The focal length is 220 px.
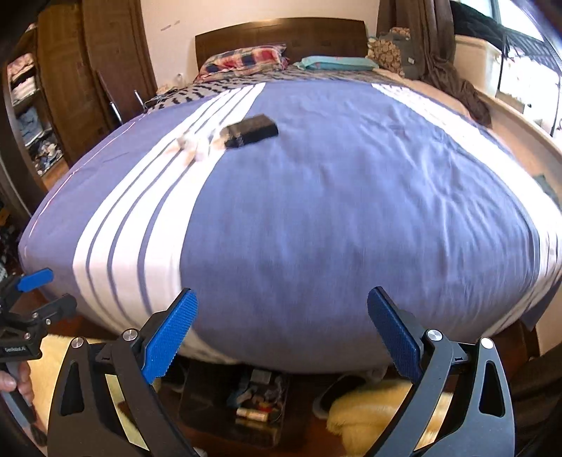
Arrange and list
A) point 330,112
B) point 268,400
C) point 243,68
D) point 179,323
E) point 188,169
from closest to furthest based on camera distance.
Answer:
point 179,323
point 188,169
point 330,112
point 268,400
point 243,68

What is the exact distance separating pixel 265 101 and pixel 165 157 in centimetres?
32.0

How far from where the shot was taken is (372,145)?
0.867 ft

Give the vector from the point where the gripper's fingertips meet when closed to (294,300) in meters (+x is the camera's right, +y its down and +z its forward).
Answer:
(0.009, 0.015, 0.029)

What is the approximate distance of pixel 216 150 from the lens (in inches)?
11.99

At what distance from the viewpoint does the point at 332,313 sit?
0.154 metres

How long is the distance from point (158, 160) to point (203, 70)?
1.445m

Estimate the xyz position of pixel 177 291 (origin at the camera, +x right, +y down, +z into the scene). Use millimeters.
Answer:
(-91, 53, 170)

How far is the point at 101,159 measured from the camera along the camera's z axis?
45.0cm

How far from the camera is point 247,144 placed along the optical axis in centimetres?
30.0

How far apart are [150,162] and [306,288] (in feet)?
1.145

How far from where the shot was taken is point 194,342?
7.79 inches

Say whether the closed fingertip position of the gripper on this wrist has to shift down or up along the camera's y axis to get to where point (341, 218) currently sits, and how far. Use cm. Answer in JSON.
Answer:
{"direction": "up", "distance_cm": 4.7}

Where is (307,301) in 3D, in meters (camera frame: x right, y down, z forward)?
(0.020, 0.053, 0.157)

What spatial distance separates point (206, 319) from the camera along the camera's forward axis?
16.9 centimetres

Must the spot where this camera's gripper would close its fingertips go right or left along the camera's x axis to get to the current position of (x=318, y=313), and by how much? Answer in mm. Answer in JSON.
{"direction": "right", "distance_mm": 27}

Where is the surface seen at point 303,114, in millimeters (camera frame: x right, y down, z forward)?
(45, -232, 384)

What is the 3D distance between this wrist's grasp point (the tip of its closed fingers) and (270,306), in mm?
39

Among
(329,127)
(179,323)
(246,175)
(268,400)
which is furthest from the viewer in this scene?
(268,400)

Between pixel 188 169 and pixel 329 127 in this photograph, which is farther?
pixel 329 127

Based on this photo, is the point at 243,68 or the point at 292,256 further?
the point at 243,68

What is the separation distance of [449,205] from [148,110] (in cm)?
130.5

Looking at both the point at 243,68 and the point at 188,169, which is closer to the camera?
the point at 188,169

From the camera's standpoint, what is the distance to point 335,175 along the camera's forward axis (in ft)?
0.709

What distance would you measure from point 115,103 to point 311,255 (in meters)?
1.891

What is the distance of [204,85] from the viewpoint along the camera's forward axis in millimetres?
1178

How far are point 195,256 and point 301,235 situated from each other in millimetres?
91
